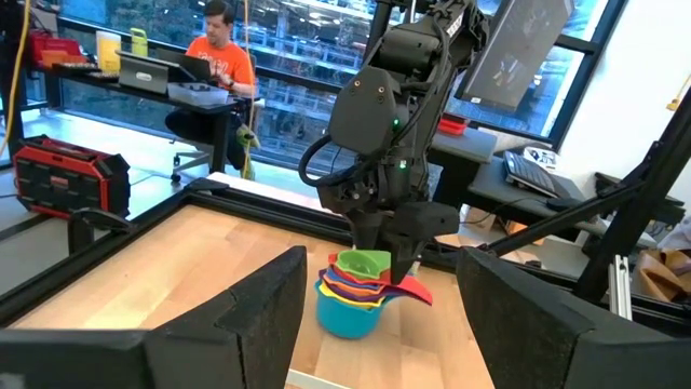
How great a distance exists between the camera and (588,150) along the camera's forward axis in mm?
2961

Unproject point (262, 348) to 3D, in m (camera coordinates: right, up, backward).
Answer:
(-0.017, -0.030, -0.069)

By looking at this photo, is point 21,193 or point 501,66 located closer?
point 501,66

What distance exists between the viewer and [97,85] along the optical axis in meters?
1.703

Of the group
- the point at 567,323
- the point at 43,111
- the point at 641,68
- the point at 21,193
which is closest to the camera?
the point at 567,323

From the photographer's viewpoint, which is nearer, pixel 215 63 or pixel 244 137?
pixel 215 63

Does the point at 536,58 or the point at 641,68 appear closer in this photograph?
the point at 536,58

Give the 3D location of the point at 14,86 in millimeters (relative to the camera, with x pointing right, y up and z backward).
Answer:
(-1688, 559, -1749)

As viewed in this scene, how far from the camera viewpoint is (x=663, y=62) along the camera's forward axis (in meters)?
2.557

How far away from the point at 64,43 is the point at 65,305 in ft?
6.977

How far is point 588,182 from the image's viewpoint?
3002 millimetres

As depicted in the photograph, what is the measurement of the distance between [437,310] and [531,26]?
32.45 inches

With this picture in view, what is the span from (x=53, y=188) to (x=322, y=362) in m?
2.078

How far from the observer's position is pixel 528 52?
3.317 ft

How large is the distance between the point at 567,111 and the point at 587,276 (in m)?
3.013

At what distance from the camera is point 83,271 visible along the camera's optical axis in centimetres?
40.2

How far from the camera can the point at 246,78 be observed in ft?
7.459

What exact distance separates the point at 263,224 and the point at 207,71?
1662mm

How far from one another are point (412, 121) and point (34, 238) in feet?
6.869

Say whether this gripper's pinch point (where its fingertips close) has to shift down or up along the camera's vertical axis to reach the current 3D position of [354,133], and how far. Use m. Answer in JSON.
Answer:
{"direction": "up", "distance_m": 0.080}

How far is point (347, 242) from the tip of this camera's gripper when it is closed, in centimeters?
50.8

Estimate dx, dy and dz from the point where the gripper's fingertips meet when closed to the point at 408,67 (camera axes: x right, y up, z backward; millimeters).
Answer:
(53, 156, -258)

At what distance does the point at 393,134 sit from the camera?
33.6 centimetres

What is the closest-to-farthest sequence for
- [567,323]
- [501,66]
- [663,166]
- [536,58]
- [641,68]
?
[567,323] < [663,166] < [501,66] < [536,58] < [641,68]

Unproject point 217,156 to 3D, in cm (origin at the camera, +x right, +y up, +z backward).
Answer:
(-80.6, 25.6, -214.0)

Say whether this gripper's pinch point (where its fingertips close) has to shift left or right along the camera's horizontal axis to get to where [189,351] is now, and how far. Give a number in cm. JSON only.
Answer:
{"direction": "left", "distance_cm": 3.0}

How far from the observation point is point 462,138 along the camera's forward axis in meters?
1.126
